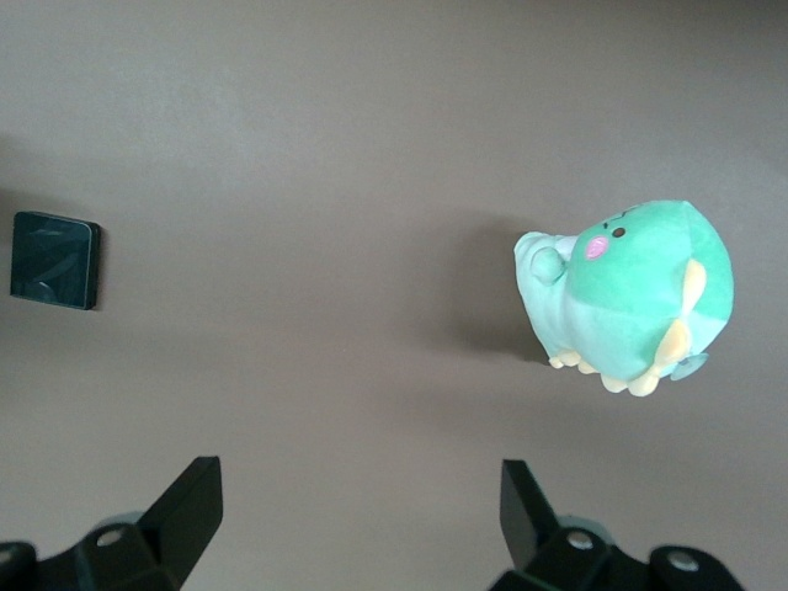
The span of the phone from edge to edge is 7.8cm.
